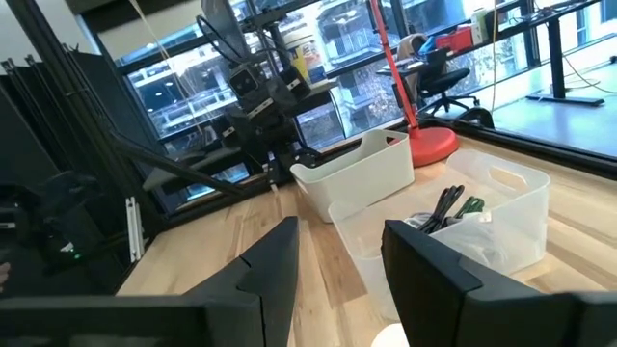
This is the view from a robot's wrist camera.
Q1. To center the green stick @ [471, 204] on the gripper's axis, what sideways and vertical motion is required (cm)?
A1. 17.8 cm to the right; 10.9 cm down

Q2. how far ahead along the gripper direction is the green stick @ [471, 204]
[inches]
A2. Approximately 9.5 in

